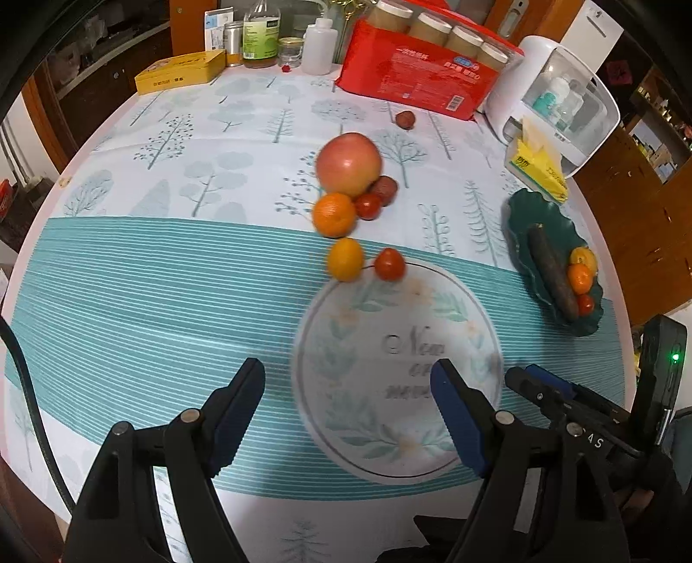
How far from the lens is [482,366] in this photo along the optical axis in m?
0.227

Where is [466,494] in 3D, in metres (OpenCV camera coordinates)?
(0.114, 0.186, 0.175)

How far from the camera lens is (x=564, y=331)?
270mm

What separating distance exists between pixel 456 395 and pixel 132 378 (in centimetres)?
23.2

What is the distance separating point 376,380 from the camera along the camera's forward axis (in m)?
0.204

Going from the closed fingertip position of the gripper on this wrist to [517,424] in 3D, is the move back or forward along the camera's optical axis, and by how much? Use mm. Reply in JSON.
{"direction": "back", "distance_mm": 66}

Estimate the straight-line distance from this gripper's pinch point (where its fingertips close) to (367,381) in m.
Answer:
0.082

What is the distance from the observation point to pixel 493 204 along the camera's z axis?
0.327m

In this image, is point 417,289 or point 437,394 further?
point 417,289

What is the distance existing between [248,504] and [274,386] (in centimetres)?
10.2

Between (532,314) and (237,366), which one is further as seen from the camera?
(532,314)

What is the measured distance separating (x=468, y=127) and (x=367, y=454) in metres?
0.566

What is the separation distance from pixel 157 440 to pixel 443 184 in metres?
0.372

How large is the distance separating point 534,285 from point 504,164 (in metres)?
0.284

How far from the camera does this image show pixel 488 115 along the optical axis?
1.432ft

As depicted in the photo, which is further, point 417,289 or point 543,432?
point 417,289

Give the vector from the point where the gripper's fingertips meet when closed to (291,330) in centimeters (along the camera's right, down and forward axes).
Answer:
(-4.2, -0.6, 7.6)

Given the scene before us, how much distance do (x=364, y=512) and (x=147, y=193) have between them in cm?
38.1

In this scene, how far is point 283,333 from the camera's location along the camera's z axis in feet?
0.670

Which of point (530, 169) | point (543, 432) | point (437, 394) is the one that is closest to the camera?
point (543, 432)

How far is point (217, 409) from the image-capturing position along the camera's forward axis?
76mm

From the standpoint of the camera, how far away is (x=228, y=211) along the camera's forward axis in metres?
0.236

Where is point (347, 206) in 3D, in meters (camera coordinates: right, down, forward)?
(0.002, -0.075, 0.221)

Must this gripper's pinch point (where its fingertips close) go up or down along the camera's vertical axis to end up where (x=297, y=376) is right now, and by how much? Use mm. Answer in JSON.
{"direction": "down", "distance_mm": 28}

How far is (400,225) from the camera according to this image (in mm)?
269

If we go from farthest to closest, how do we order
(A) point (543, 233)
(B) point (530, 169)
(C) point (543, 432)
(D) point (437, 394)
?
(B) point (530, 169) → (A) point (543, 233) → (D) point (437, 394) → (C) point (543, 432)

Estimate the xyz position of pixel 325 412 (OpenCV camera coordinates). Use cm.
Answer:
(-1.4, 8.9, 18.8)
